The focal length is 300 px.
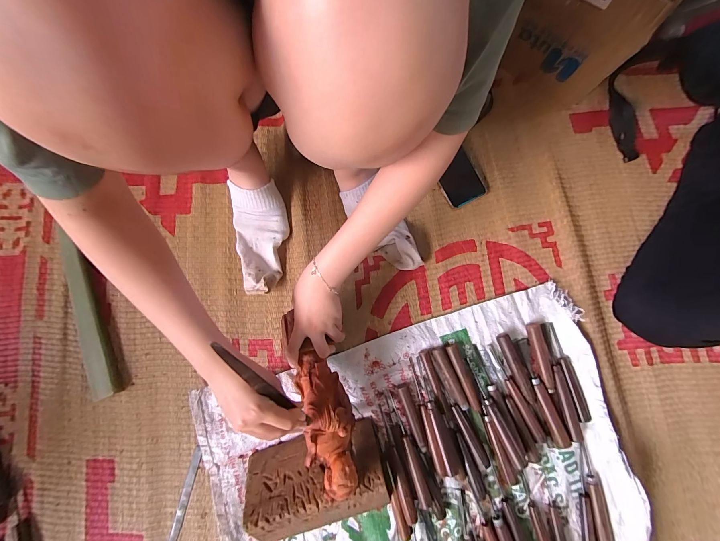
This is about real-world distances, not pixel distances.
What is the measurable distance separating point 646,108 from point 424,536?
89.5 cm

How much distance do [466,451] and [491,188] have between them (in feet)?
1.544

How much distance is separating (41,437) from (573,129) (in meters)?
1.118

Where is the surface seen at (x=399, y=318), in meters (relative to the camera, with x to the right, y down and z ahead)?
(0.071, 0.086, 0.550)

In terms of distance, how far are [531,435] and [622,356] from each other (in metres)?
0.221

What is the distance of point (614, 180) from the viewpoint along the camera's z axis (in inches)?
23.29

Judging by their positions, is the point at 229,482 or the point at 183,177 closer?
the point at 229,482

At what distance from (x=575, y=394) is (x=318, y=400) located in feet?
1.426

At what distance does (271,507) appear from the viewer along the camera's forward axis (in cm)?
43.2

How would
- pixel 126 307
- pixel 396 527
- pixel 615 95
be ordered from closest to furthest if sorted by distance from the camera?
pixel 396 527
pixel 126 307
pixel 615 95

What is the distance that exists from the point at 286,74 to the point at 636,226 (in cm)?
69.8

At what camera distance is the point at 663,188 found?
59.0 cm

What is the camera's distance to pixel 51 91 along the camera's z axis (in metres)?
0.126

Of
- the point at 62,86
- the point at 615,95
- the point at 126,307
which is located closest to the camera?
the point at 62,86

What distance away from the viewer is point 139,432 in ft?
1.667

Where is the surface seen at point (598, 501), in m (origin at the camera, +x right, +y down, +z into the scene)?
(0.381, 0.369, 0.487)

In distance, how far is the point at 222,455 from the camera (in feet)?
1.594

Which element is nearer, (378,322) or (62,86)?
(62,86)

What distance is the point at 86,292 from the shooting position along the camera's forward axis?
0.535 m

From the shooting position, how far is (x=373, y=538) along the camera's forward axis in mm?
481

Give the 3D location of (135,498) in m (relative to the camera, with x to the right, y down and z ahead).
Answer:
(-0.363, 0.368, 0.491)

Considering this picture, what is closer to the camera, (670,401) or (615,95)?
(670,401)

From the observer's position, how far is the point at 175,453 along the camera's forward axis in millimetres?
506
